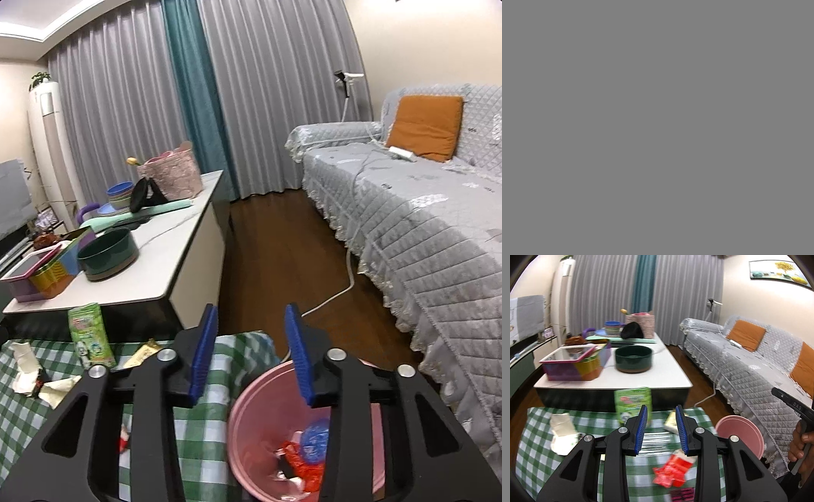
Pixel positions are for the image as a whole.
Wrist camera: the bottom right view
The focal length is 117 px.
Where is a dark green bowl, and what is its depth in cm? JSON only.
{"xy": [633, 360], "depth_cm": 35.9}
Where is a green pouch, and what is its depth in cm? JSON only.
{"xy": [633, 405], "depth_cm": 30.9}
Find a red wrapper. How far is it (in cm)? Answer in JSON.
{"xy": [673, 471], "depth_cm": 20.4}
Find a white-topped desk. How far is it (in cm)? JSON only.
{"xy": [667, 372], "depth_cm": 41.2}
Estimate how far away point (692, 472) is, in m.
0.212
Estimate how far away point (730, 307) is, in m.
1.589
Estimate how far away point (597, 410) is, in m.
0.335
